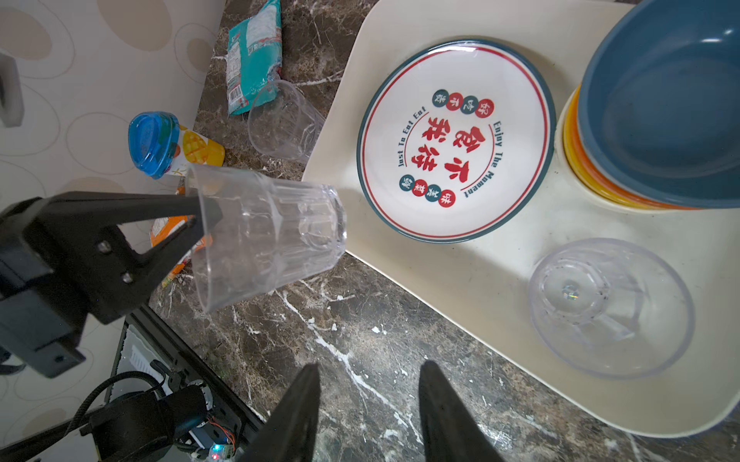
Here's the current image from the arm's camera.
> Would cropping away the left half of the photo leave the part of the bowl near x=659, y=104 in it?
Yes
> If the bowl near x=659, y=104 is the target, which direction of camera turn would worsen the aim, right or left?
Left
